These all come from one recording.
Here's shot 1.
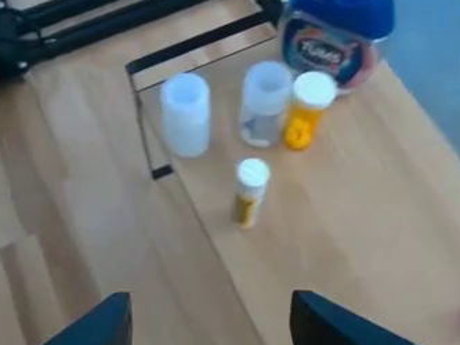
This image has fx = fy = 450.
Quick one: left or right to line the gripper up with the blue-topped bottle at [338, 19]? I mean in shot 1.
right
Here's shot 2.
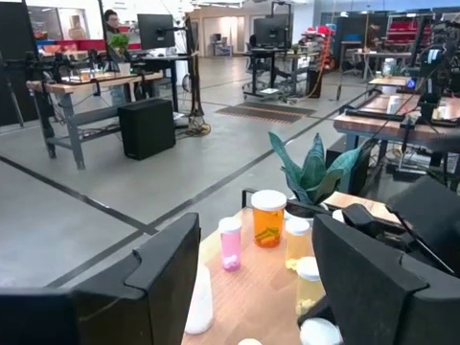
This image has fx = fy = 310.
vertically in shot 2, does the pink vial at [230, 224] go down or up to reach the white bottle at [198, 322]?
down
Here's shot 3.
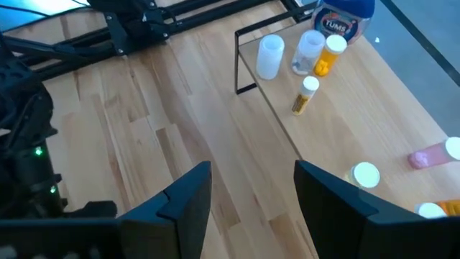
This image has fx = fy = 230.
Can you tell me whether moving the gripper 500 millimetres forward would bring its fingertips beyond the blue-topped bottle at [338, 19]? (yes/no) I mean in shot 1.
Yes.
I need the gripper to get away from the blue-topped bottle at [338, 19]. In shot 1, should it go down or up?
down
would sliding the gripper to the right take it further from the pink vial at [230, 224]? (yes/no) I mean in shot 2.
Yes.
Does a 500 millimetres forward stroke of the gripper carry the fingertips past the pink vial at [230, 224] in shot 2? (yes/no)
Yes.
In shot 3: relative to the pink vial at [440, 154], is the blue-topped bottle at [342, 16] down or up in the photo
up
